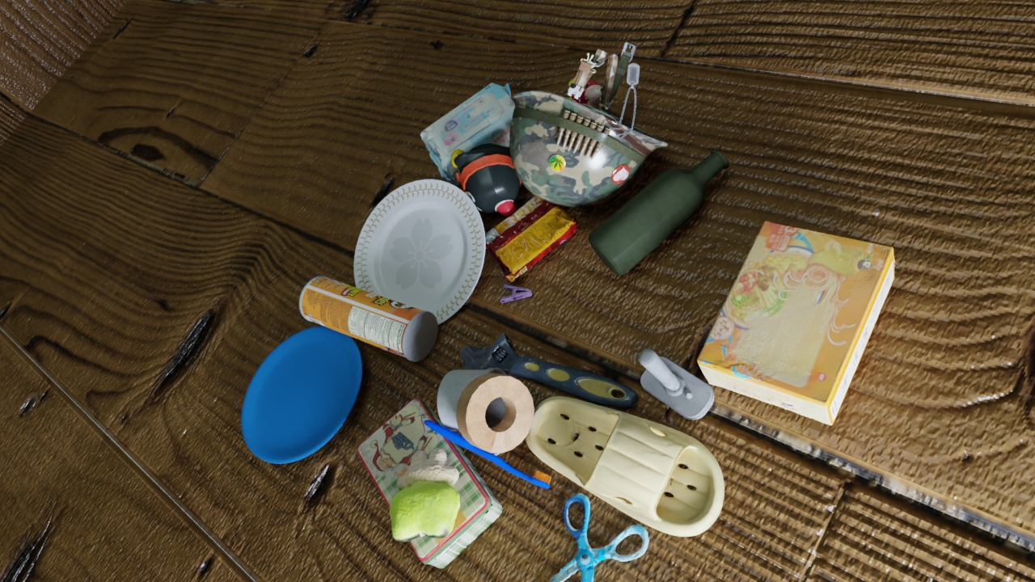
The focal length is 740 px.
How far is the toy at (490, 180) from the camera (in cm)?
114.2
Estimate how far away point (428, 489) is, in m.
0.87
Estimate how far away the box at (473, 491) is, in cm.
95.6
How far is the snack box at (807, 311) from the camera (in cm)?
82.8
